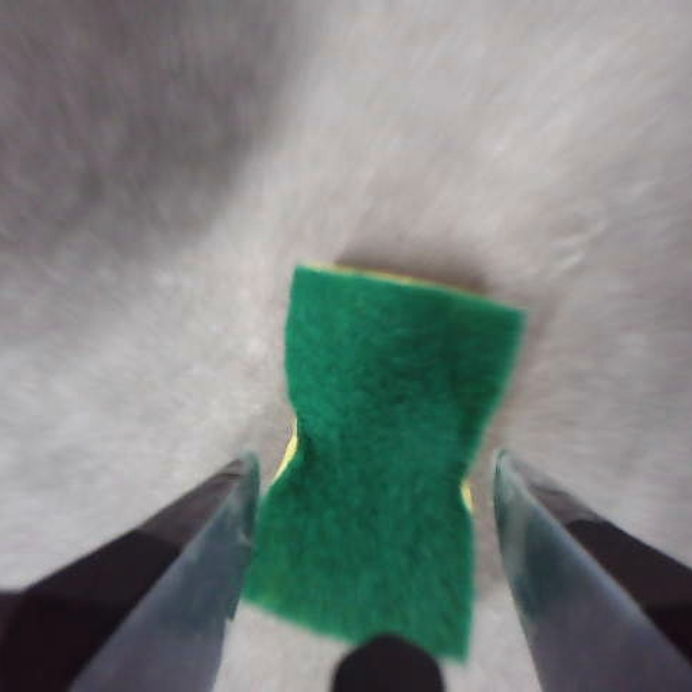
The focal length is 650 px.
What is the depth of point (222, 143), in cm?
22.6
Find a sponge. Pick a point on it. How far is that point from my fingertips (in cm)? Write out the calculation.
Where the fingertips would meet: at (377, 469), depth ≈ 13.4 cm
Sponge: at (400, 364), depth ≈ 17.9 cm
Forward = object depth − fingertip depth = 17.9 − 13.4 = 4.5 cm
Right of the fingertips ≈ 0.6 cm
Down from the fingertips ≈ -2.0 cm
Total distance = √(forward² + right² + down²) = √(4.5² + 0.6² + (-2.0)²) = 5.0 cm
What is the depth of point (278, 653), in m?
0.21
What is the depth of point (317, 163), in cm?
22.3
